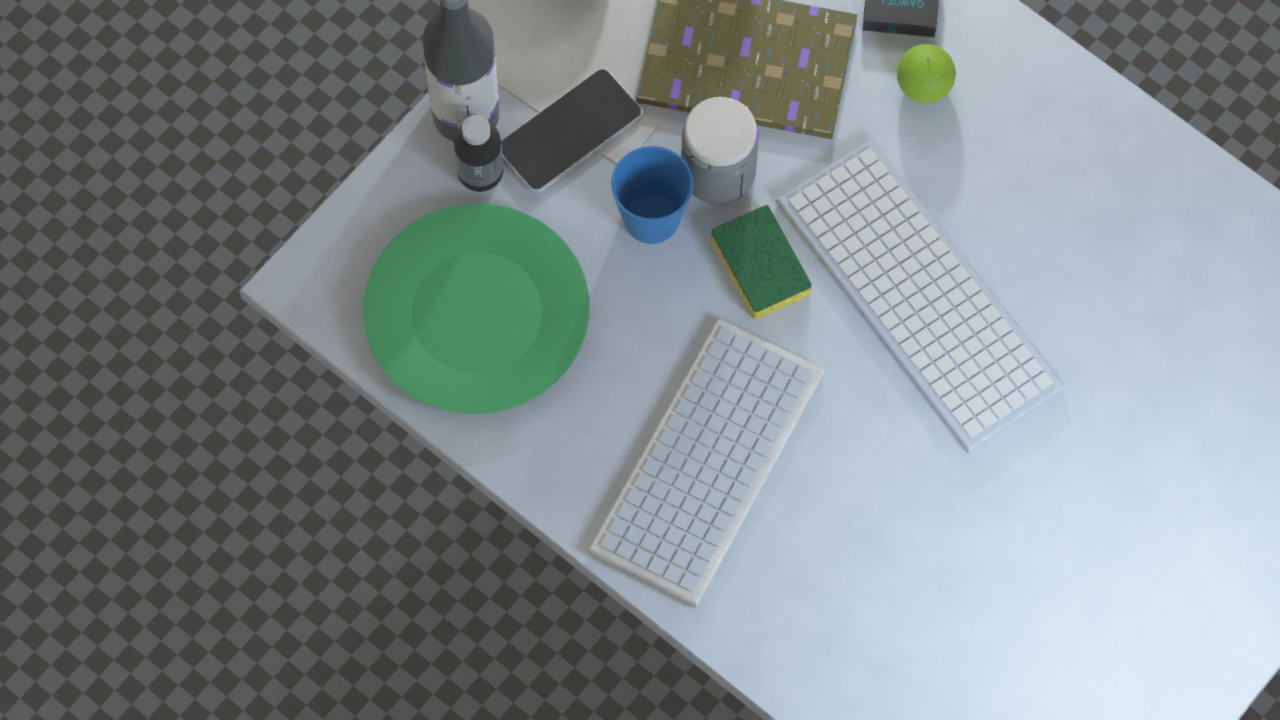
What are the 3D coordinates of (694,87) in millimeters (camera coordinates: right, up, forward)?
(61, 305, 3780)

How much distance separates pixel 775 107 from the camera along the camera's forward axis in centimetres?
377.1

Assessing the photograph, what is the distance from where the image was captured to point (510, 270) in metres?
3.710

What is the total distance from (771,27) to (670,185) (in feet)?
0.769

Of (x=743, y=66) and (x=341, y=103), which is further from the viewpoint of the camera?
(x=341, y=103)

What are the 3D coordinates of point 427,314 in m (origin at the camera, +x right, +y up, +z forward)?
(-0.233, 0.050, 3.691)

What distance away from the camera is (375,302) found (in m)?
3.684

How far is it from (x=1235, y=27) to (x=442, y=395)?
146.5cm

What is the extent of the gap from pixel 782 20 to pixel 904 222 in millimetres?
282

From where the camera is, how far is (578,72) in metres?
3.799

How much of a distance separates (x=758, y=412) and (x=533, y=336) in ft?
0.858

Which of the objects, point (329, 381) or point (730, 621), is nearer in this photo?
point (730, 621)

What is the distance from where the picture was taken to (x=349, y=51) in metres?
4.560

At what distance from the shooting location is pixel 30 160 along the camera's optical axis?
4.501 meters

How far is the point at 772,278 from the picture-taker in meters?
3.682

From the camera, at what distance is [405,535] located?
4314 mm

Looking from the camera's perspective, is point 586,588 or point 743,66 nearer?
point 743,66
